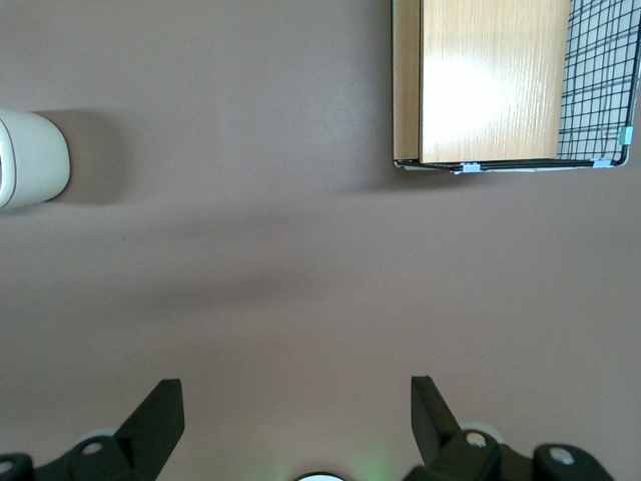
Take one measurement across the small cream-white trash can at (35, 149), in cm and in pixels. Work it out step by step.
Actual size ≈ 12.0 cm
Edge pixels: (35, 113), (35, 202)
Apparent size = 202 − 113 = 89 px
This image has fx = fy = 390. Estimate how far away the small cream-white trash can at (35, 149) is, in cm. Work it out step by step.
Distance = focal length × actual size / apparent size = 390 × 12.0 / 89 = 52.6 cm
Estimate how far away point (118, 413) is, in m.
0.65
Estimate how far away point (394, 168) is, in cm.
58.5
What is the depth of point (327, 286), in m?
0.62
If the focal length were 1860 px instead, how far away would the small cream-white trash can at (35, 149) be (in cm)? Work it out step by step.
Distance = focal length × actual size / apparent size = 1860 × 12.0 / 89 = 250.8 cm
